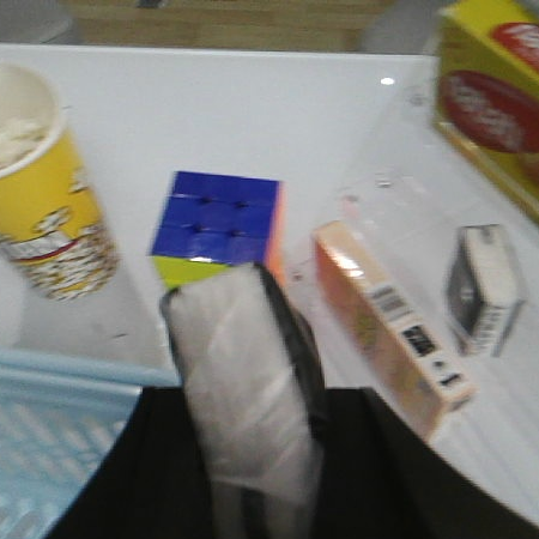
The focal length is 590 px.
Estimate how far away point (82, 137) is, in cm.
64.7
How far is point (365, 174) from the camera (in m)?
0.586
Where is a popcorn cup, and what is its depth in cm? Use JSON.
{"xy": [32, 204], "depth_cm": 40.9}
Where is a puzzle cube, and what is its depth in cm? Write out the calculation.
Pixel: (222, 220)
Endpoints: (157, 229), (279, 229)
Size in pixels = 279 - 157 = 122 px
Real size ≈ 9.3 cm
Depth = focal length × real size / size in pixels = 590 × 9.3 / 122 = 45.0 cm
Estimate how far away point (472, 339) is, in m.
0.367
